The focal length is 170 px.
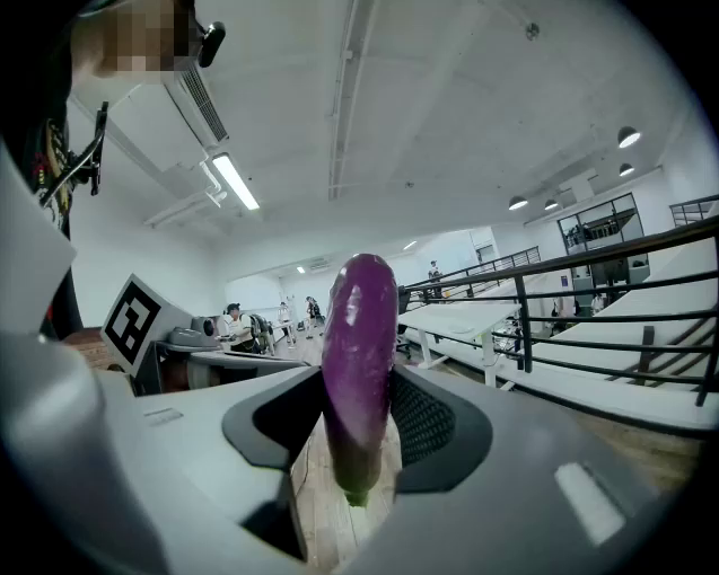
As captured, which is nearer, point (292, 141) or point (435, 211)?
point (292, 141)

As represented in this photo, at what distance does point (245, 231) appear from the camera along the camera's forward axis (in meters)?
3.402

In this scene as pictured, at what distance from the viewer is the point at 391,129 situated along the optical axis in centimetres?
216.6

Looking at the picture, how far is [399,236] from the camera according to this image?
3981 mm

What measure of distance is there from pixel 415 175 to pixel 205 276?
533.0cm

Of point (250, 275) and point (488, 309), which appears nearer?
point (488, 309)

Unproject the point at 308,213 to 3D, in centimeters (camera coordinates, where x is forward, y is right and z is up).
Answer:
(364.1, -116.5, 169.3)

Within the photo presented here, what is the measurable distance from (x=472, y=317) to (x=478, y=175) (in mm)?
4801

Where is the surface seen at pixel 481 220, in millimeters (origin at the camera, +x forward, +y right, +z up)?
(4381, 3745, 2059)

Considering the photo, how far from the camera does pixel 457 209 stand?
4.273 meters

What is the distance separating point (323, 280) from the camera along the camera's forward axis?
713.1 centimetres

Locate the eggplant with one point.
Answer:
(358, 361)

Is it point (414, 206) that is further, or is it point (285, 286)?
point (285, 286)

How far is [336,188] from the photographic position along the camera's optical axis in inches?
134.18

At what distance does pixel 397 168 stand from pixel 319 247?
8.075 ft

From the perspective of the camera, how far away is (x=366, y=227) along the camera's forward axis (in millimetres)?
3859

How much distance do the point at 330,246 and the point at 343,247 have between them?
304mm

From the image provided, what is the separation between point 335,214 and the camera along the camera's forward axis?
147.30 inches
